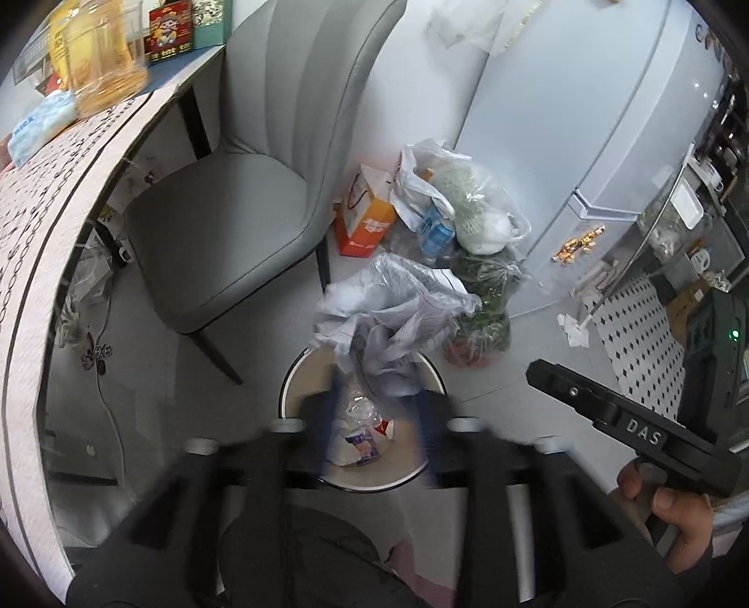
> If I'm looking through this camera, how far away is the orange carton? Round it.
0.87 m
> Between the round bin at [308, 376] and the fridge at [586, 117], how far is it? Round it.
0.77 m
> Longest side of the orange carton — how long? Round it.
0.33 m
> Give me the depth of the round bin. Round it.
0.42 m
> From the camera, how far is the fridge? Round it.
0.40 m
